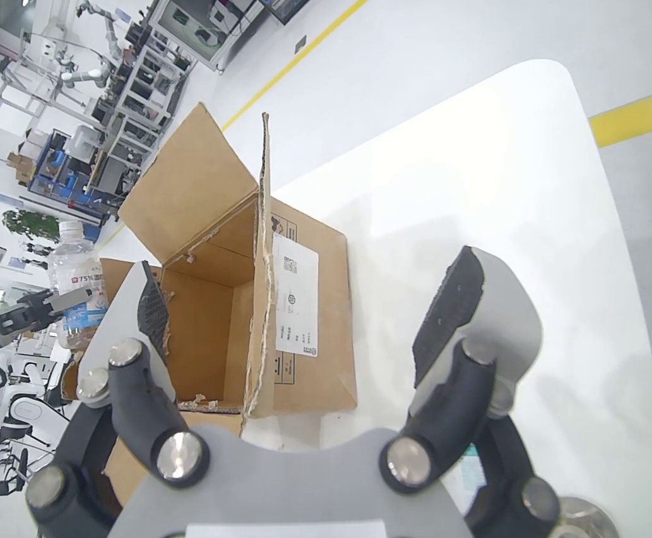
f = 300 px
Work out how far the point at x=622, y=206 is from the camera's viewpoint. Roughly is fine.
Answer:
The depth is 71 cm.
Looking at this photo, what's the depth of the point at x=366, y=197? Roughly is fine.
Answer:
About 45 cm from the camera.
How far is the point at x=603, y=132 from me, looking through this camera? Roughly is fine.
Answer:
Around 77 cm.
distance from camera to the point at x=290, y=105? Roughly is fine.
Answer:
Depth: 196 cm.
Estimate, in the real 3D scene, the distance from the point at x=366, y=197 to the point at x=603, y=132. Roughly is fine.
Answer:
Somewhere around 78 cm.
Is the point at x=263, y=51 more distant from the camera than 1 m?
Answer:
Yep.
